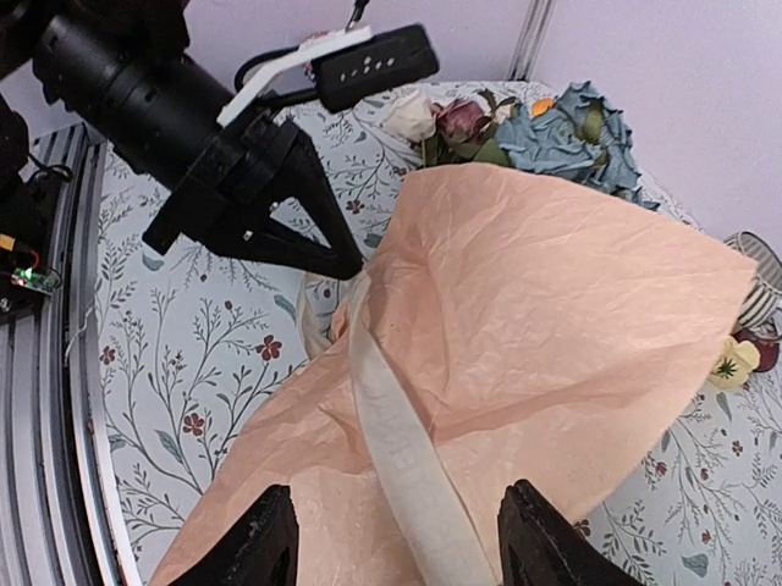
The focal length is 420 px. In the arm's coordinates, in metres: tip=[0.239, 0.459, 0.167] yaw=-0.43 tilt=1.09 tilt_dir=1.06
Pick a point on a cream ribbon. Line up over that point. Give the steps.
Cream ribbon: pixel (403, 453)
Where the gripper would land: (377, 522)
Gap right in the image ≈ 0.008 m
Gap up in the image ≈ 0.025 m
Image right, in the arm's axes = (cos(yaw), sin(yaw)) = (cos(-0.43), sin(-0.43)) = (0.909, -0.417)
Image up, in the arm's axes = (-sin(yaw), cos(yaw)) = (0.417, 0.909)
Move = gap right * image right + gap up * image up = 0.008 * (0.909, -0.417) + 0.025 * (0.417, 0.909) = (0.018, 0.019) m
Target = tip + move = (0.239, 0.459) + (0.018, 0.019) = (0.257, 0.478) m
Length of the move = sqrt(0.018^2 + 0.019^2) = 0.026 m
Lined up already (within 0.02 m)? 0.026 >= 0.02, so no
